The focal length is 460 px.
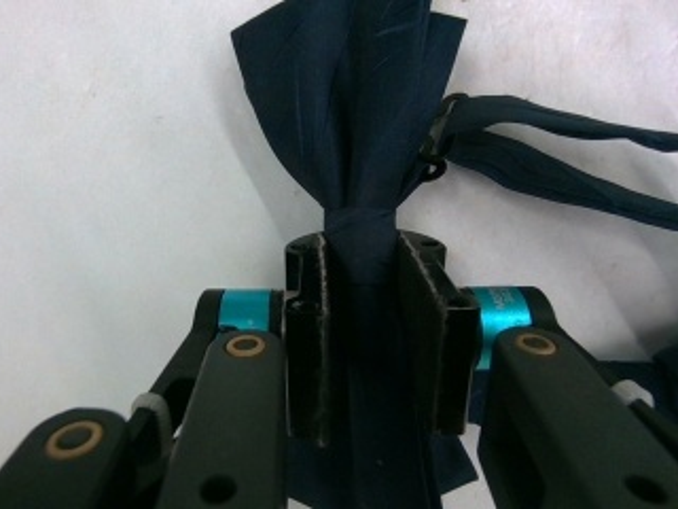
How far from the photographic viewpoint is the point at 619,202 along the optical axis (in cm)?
10.3

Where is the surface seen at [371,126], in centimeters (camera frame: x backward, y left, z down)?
(-8.6, -0.6, -2.4)

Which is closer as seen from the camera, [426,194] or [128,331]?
[426,194]

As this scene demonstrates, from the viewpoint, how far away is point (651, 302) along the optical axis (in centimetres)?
10.9

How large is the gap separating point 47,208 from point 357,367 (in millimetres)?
96

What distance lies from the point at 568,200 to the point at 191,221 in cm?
9.0

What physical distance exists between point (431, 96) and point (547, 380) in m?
0.053

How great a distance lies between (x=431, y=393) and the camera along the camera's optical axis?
7.9 cm

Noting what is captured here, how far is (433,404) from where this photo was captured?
0.079 m

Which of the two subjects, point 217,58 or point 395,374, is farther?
point 217,58

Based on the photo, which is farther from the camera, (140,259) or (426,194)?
(140,259)

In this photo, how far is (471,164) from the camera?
92 millimetres

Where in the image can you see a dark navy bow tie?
(352, 96)

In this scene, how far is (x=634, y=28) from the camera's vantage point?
4.42 inches

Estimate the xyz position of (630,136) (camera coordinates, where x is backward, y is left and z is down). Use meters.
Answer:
(-0.109, -0.067, -0.027)

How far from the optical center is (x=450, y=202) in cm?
10.3

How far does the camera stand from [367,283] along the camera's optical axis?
91 millimetres

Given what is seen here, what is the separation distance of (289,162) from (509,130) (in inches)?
1.75
